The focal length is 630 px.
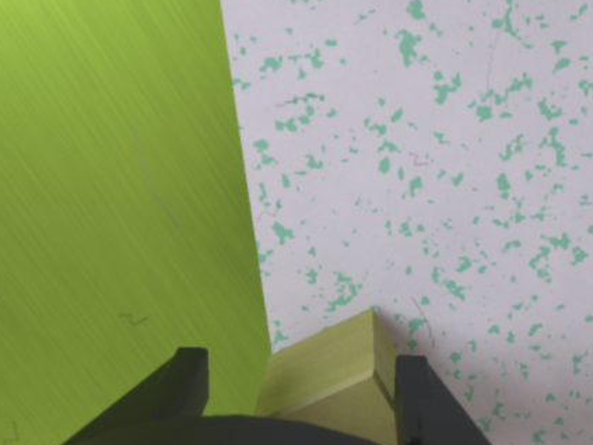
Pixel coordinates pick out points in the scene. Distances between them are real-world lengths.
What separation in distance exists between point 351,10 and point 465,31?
2.5cm

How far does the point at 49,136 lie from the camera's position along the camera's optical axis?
6.06 inches

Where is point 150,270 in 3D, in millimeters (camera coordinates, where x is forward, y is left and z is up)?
(163, 37, -12)

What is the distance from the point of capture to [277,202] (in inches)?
5.96

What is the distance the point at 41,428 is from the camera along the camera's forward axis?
0.595 ft

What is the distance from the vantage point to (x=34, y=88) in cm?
15.0

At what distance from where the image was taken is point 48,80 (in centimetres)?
14.9

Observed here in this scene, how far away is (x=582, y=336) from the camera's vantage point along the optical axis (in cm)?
15.5

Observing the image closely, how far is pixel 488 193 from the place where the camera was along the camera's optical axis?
0.145 m

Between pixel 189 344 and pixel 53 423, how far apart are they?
4.6 cm

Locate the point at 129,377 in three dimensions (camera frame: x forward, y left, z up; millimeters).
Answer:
(173, 44, -41)

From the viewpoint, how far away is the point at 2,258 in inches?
6.52
